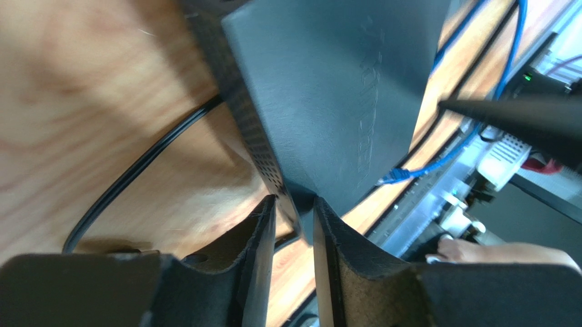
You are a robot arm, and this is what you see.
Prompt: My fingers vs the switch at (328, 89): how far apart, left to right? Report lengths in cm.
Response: That's 1.2 cm to the right.

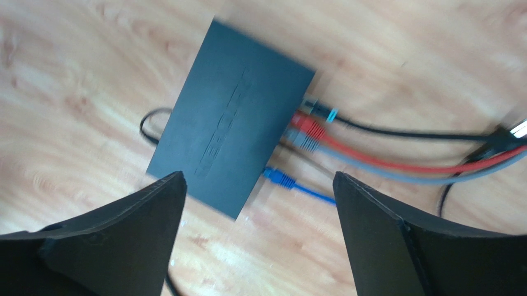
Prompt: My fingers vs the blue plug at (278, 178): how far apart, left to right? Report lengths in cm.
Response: That's 1.8 cm to the right.

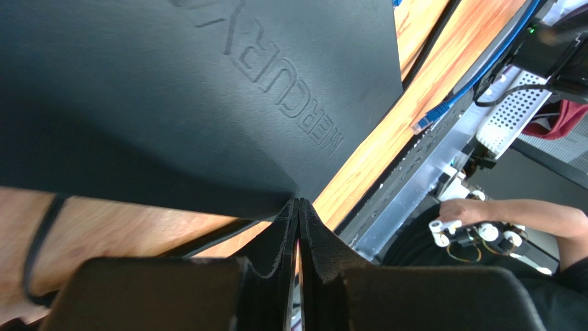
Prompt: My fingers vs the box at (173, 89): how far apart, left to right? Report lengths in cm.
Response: That's 2.7 cm to the left.

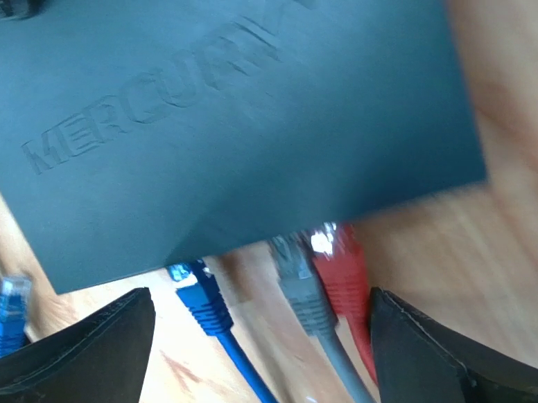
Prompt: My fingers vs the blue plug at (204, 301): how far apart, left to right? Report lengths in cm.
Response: That's 1.9 cm to the left.

